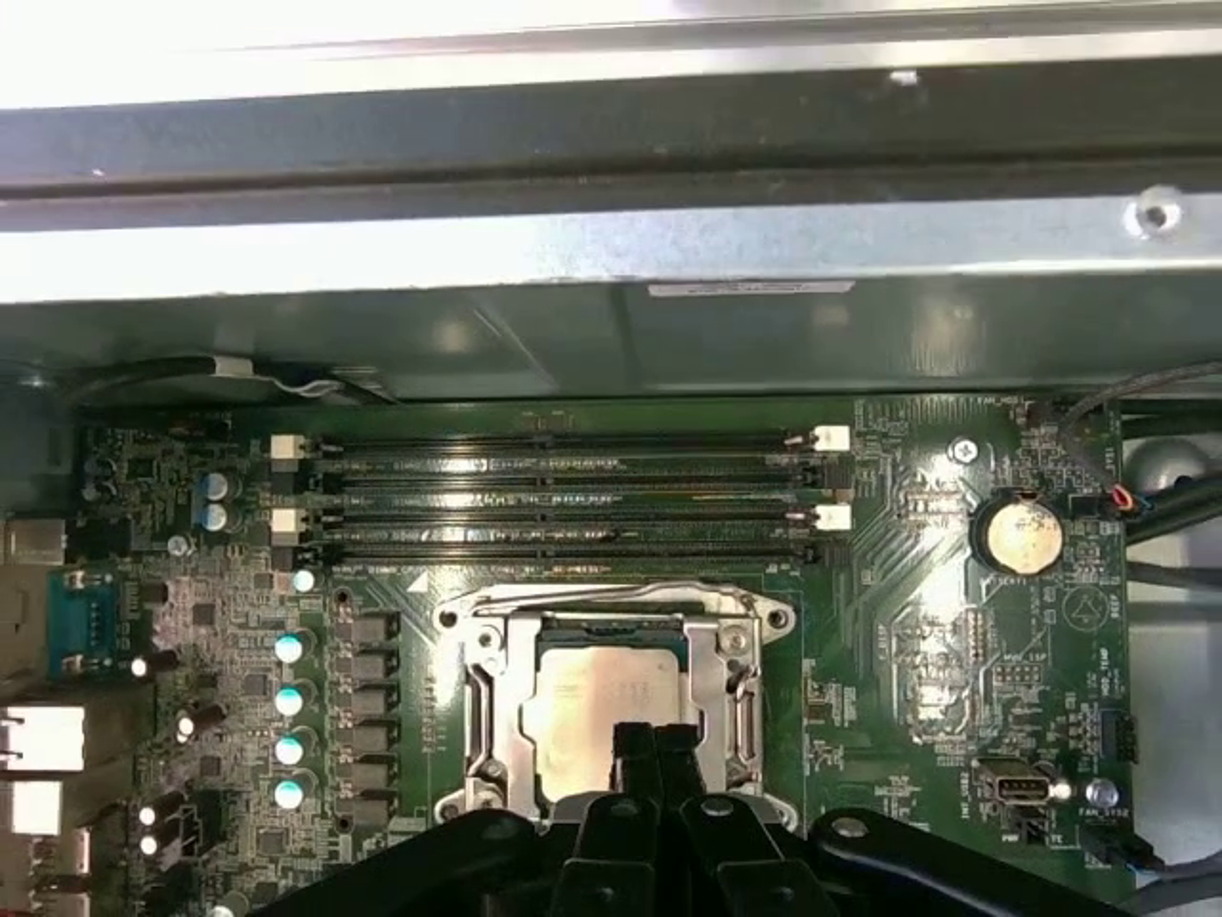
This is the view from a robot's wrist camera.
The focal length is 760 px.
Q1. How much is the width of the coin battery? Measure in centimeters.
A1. 2.4

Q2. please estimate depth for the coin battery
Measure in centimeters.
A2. 20.5

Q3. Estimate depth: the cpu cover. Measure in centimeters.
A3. 20.8

